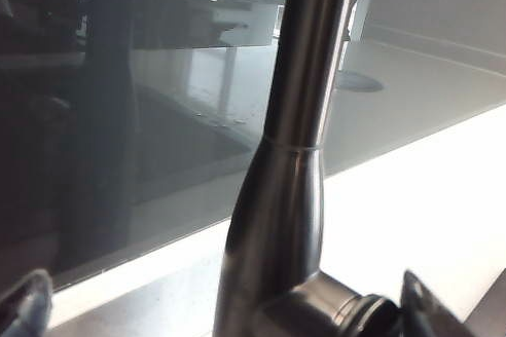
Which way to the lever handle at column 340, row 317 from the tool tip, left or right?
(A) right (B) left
(A)
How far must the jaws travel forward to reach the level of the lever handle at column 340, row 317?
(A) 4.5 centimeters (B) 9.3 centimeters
(A)
